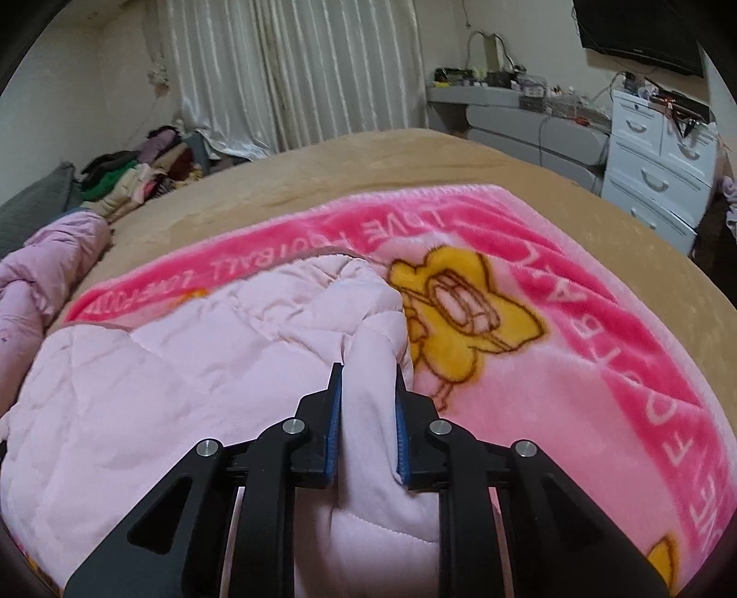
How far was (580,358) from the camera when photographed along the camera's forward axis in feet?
0.600

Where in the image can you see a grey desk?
[530, 111]

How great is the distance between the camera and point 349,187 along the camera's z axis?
0.575 metres

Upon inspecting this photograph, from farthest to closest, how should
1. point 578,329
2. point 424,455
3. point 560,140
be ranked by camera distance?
1. point 560,140
2. point 578,329
3. point 424,455

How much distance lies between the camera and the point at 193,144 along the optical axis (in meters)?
1.734

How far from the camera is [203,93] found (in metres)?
1.559

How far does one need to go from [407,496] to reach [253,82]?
8.322 ft

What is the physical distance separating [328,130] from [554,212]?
7.297 feet

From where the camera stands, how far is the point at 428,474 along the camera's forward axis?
6.1cm

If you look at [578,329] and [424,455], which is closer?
[424,455]

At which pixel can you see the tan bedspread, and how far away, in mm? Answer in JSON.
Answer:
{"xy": [369, 161], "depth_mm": 751}

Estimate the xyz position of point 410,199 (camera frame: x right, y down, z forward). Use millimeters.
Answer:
(71, -166, 436)

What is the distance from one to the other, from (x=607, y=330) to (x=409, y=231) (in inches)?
10.71

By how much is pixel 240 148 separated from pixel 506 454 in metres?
2.467

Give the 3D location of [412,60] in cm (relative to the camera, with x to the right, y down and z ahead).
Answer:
(40.1, -210.7, 177.3)

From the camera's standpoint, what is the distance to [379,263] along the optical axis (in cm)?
33.8

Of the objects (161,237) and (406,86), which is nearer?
(161,237)

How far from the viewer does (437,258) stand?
12.21 inches

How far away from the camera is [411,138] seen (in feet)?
3.218
